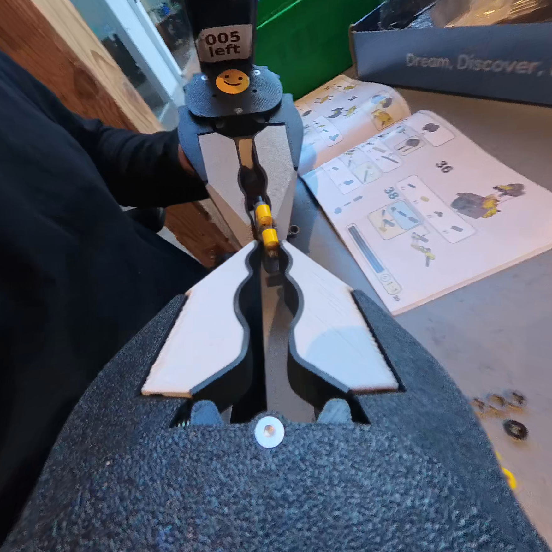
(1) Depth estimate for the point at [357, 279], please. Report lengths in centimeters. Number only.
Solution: 19.0
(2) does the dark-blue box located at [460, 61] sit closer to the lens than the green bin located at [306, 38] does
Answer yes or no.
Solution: yes
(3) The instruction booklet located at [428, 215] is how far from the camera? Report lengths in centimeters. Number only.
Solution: 19.1
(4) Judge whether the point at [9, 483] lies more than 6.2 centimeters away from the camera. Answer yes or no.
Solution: yes
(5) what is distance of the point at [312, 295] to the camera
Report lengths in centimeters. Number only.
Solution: 9.5
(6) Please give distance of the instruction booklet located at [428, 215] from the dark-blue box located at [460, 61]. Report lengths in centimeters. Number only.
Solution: 16.3
